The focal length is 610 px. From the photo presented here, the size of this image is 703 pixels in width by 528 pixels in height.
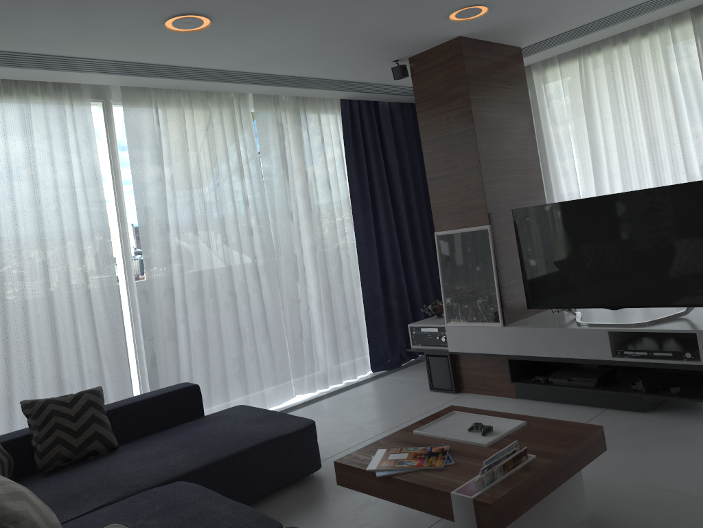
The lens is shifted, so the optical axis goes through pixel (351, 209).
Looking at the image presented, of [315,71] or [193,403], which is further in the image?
[315,71]

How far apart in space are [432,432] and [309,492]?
32.8 inches

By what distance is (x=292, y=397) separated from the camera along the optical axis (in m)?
4.95

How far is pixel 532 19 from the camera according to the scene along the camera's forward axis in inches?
164

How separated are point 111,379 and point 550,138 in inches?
161

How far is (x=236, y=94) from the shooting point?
16.2 ft

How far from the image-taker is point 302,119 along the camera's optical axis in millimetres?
5423

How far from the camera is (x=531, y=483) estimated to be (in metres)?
2.13

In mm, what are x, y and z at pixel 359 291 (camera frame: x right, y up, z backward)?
(73, -751, -5609)

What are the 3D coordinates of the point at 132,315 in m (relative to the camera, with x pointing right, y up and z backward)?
(-1.55, -0.75, -4.30)

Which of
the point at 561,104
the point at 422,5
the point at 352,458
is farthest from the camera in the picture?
the point at 561,104

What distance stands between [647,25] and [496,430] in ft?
11.9

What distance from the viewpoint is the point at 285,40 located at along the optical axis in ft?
12.6

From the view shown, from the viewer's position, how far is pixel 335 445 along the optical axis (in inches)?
149

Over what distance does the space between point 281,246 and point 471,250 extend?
1.65m

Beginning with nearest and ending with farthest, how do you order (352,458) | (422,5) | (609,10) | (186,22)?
(352,458), (186,22), (422,5), (609,10)

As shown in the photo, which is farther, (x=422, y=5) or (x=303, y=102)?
(x=303, y=102)

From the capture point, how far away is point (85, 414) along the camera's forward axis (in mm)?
3218

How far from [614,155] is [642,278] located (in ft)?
5.77

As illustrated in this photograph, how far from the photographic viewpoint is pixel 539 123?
5546 mm

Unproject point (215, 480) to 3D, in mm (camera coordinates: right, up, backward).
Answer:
(-649, -1290, -2889)

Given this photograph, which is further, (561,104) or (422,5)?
(561,104)

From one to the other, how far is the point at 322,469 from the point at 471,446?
1222mm
